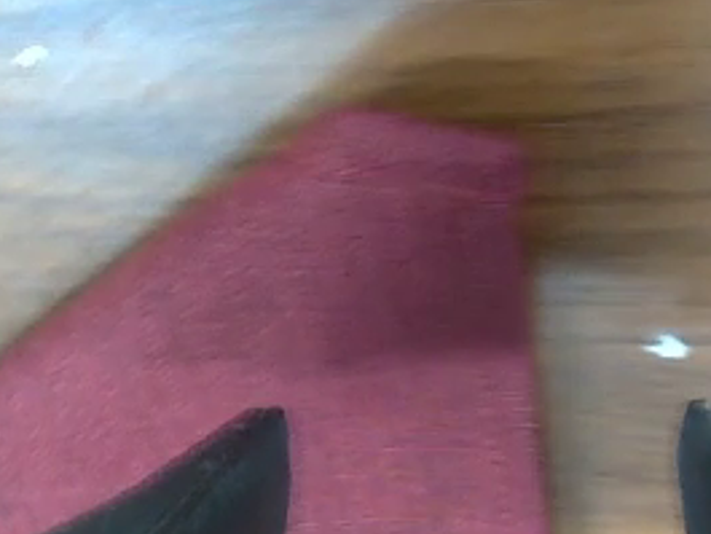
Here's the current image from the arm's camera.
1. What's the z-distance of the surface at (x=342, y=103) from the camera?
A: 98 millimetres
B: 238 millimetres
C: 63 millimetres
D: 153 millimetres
D
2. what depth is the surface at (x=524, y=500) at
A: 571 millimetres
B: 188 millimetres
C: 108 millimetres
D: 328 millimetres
B
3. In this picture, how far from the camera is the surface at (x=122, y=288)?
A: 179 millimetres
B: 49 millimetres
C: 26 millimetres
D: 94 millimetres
A
